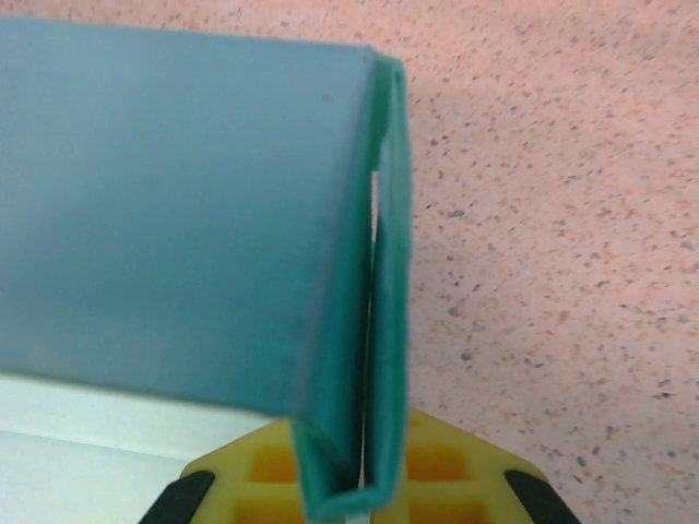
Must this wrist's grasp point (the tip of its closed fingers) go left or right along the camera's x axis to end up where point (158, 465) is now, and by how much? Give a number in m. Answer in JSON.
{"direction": "left", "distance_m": 0.060}

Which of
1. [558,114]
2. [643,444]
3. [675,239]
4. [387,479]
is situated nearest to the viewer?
[387,479]

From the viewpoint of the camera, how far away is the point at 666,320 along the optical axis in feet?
0.55

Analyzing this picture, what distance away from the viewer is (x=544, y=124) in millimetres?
207

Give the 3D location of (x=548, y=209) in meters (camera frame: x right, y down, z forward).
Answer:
(0.087, -0.025, 0.187)

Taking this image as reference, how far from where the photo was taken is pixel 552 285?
17.1 centimetres

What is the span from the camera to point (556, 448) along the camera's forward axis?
0.479 feet

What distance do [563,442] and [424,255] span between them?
0.272 ft

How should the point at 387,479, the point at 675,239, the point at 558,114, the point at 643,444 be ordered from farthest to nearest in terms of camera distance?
the point at 558,114
the point at 675,239
the point at 643,444
the point at 387,479

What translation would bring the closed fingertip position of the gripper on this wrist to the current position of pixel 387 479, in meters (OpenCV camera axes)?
(0.004, -0.004, -0.033)

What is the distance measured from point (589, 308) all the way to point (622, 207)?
2.15 inches

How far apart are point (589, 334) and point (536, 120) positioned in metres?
0.11

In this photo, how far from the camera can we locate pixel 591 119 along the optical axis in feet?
0.69

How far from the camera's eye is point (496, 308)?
0.544ft

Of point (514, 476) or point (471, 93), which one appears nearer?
point (514, 476)

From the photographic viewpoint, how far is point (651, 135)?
0.21 m

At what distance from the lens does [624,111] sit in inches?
8.42

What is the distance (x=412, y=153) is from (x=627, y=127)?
112 mm

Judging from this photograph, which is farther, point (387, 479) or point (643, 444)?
point (643, 444)

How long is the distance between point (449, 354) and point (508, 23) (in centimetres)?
19.3

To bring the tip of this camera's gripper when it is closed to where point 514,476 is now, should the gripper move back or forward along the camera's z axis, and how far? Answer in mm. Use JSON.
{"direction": "back", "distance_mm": 32}

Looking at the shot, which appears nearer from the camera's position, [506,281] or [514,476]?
[514,476]

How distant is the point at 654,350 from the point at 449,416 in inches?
3.39

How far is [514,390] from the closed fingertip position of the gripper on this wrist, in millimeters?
84

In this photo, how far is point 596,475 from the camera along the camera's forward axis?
14.3 centimetres

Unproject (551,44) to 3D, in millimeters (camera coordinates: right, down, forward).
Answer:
(109, -122, 232)

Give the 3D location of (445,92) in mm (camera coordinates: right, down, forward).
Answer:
(47, -87, 212)
